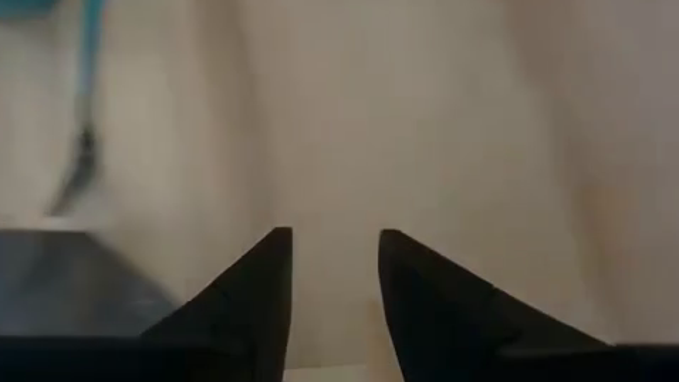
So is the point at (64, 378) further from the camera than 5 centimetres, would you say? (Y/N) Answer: N
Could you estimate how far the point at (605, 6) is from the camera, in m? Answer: 0.160
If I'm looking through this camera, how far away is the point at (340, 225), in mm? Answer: 201
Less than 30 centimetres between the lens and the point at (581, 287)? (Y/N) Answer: Y
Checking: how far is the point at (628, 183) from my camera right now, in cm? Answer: 15.8
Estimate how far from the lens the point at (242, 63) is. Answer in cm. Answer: 22.1
